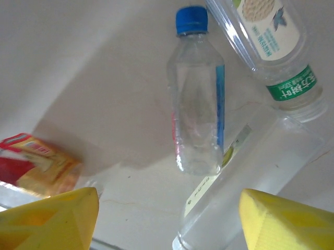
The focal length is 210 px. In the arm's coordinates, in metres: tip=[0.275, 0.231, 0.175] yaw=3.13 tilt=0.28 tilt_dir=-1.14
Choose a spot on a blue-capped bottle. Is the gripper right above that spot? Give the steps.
Blue-capped bottle: pixel (196, 119)
Spot straight below the gripper: (182, 135)
Gap right in the image ~ 0.013 m
Gap up in the image ~ 0.016 m
Image right, in the arm's axes = (cos(yaw), sin(yaw)) = (cos(3.13), sin(3.13)) = (-1.000, 0.012)
Image up, in the arm's axes = (-sin(yaw), cos(yaw)) = (-0.012, -1.000)
Move = gap right * image right + gap up * image up = 0.013 * (-1.000, 0.012) + 0.016 * (-0.012, -1.000) = (-0.013, -0.016) m
New position = tip + move = (0.275, 0.231) + (-0.013, -0.016) = (0.262, 0.215) m
Distance to move = sqrt((-0.013)**2 + (-0.016)**2) = 0.021 m
Lined up (within 0.02 m)? 0.021 >= 0.02, so no
